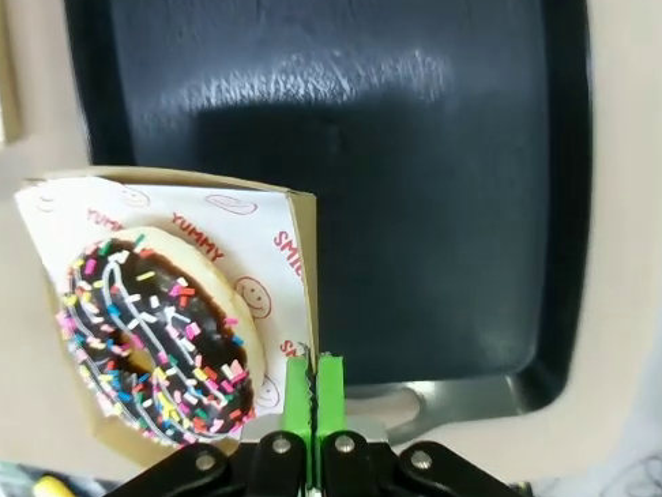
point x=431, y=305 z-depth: 309 millimetres
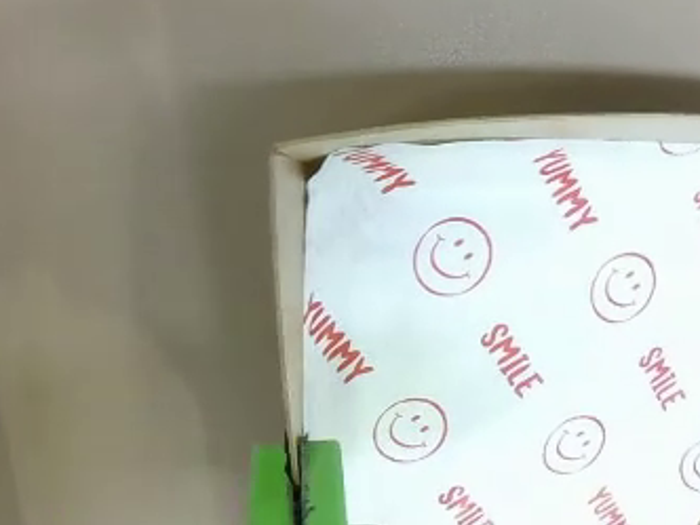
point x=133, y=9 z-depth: 142 millimetres
